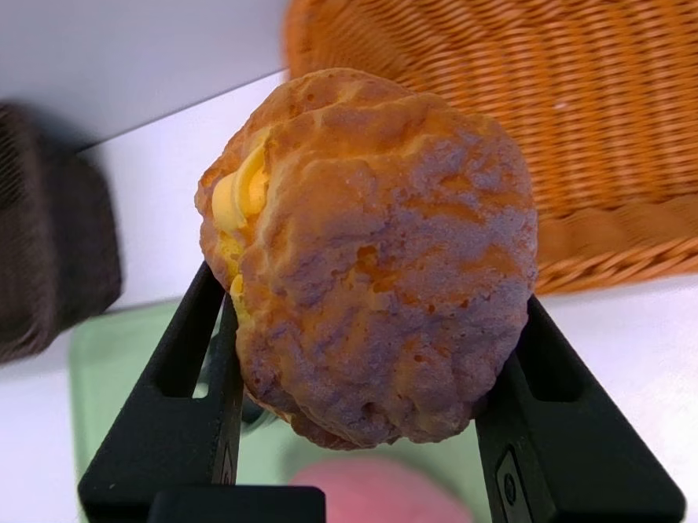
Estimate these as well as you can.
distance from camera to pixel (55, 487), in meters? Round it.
Estimated at 0.46 m.

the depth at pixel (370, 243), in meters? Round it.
About 0.08 m.

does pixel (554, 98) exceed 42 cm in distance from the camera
No

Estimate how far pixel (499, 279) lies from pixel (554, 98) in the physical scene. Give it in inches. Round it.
Best guess: 11 in.

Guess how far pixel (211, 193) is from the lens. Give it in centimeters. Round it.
The depth is 10 cm.

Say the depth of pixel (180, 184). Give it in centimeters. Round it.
Depth: 43 cm.

